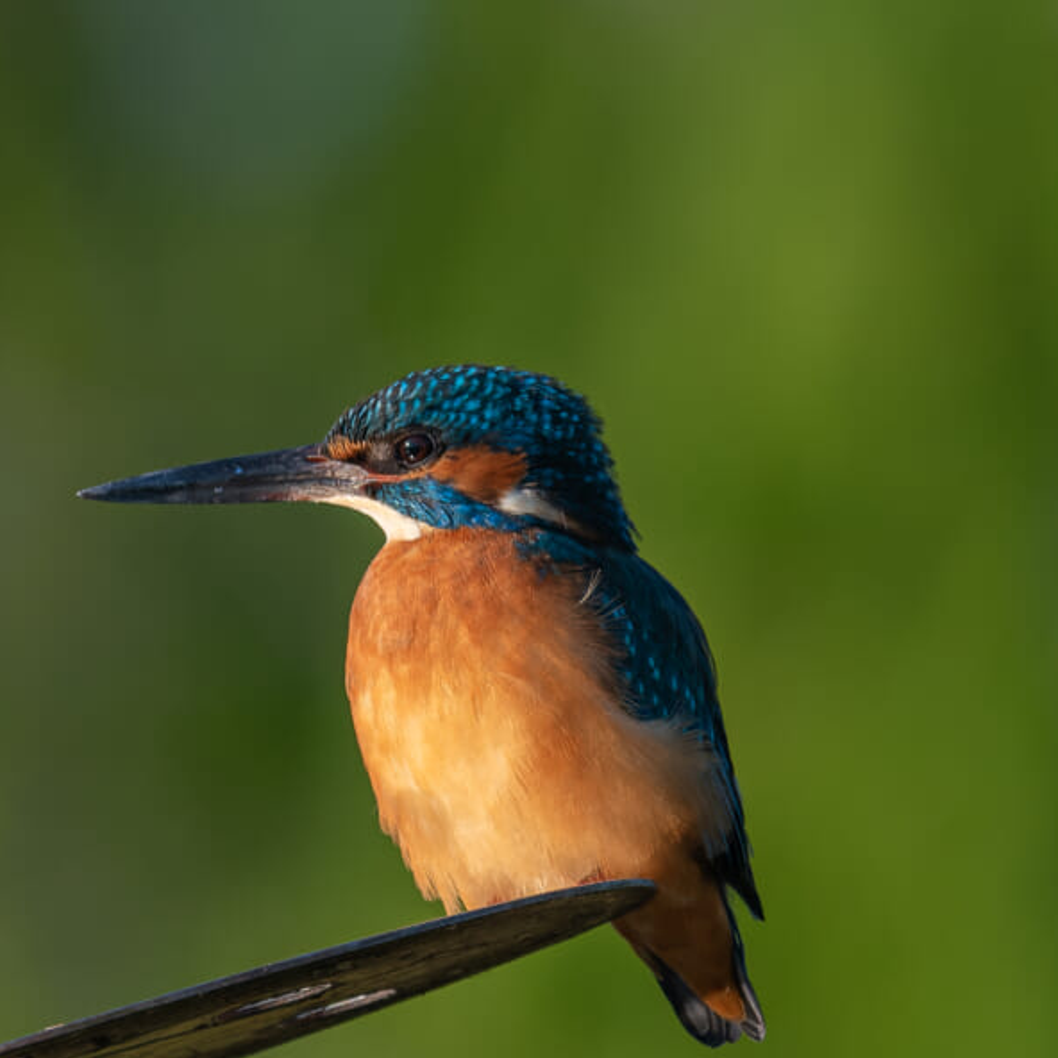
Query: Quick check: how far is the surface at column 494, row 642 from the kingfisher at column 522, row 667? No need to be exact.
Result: About 5 mm.
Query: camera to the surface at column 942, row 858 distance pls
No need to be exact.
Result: About 498 mm.
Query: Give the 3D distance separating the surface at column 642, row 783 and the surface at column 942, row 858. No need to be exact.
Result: About 151 mm.
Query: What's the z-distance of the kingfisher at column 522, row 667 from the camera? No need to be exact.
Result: About 360 mm.
